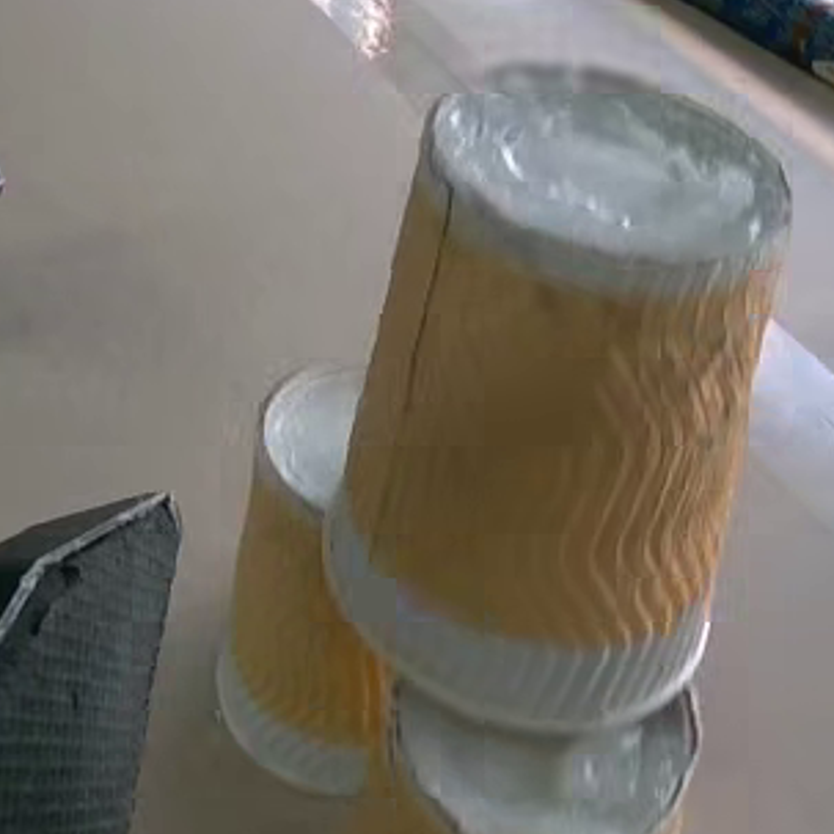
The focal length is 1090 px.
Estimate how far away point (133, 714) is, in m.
0.092
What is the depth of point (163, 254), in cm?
40.7
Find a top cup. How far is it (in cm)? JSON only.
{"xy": [524, 532], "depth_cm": 14.7}
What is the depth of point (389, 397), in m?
0.153
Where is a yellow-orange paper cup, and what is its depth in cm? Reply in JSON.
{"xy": [298, 678], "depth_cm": 24.4}
